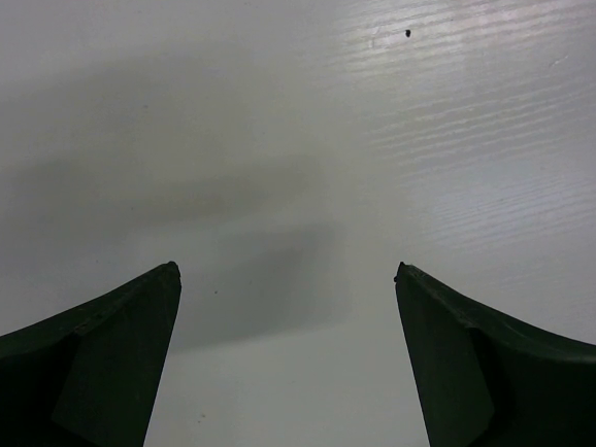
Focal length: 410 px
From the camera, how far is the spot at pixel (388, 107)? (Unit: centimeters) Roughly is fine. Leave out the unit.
19
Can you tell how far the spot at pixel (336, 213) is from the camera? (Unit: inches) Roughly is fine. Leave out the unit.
8
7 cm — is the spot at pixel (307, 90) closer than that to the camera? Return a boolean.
false
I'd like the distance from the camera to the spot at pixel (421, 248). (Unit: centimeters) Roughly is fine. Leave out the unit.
21
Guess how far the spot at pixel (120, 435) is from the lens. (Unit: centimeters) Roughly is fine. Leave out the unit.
10
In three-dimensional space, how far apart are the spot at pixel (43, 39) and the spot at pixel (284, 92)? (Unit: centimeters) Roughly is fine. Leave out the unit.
10
